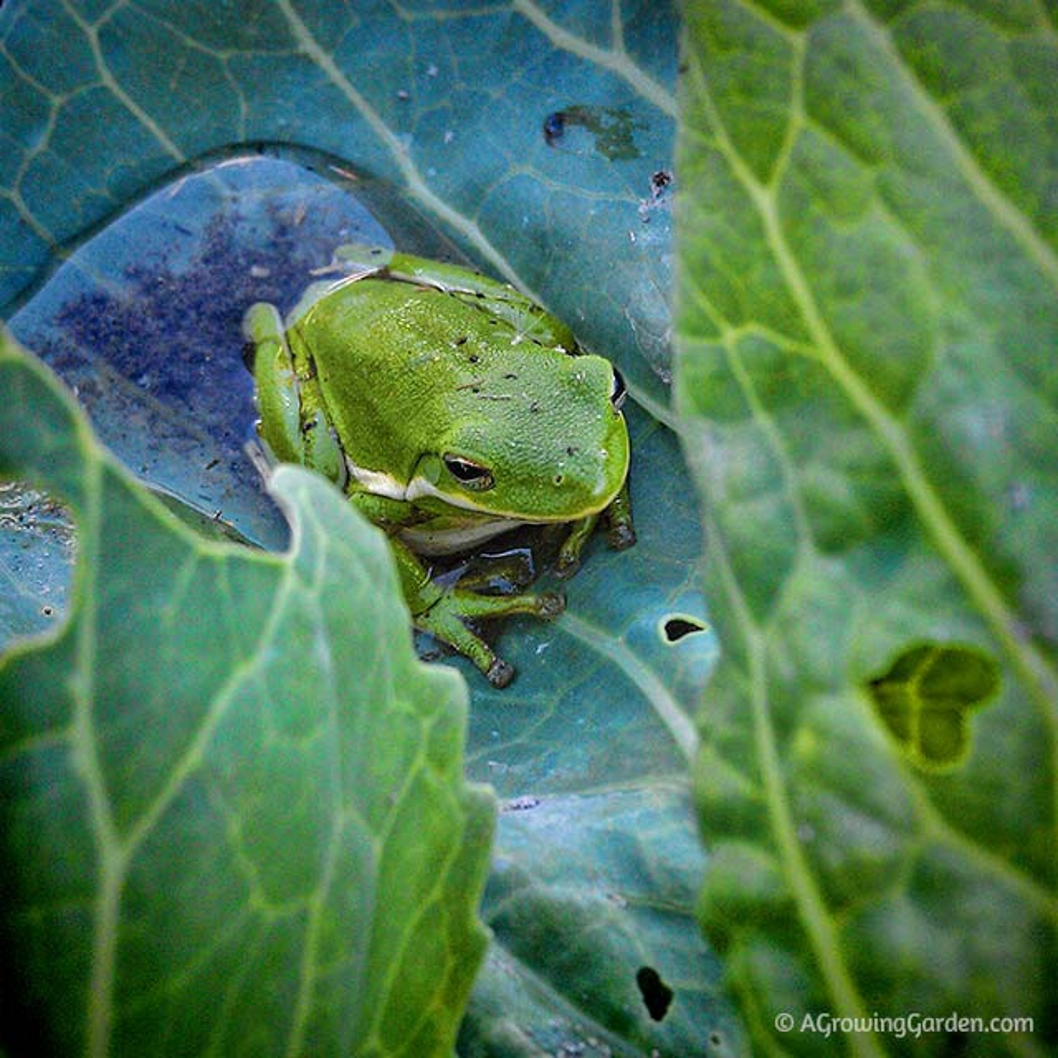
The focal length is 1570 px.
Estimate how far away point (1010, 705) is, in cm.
9.6
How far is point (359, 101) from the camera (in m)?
0.164
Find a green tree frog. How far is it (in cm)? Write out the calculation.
Position in the image: (445, 422)
Edge pixels: (303, 296), (627, 544)
Apparent size = √((627 - 303)² + (544 - 296)²) = 408 px
Real size ≈ 4.3 cm
Depth = focal length × real size / apparent size = 1570 × 4.3 / 408 = 16.5 cm
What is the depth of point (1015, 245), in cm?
9.8
